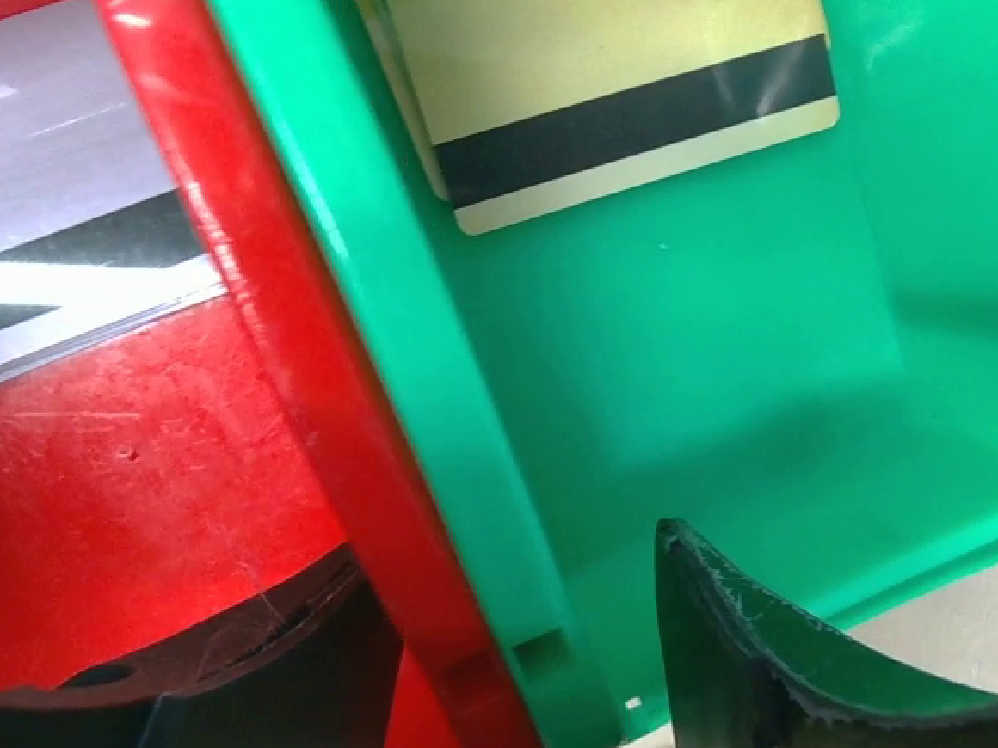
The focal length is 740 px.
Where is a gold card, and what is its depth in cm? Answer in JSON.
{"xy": [622, 95], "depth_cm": 15.6}
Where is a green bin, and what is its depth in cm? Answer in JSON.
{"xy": [795, 336], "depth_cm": 18.3}
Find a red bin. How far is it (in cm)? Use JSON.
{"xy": [54, 490], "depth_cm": 15.5}
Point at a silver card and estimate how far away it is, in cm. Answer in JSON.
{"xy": [2, 250], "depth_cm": 14.3}
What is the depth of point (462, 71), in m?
0.149
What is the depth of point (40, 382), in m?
0.150
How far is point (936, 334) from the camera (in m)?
0.177
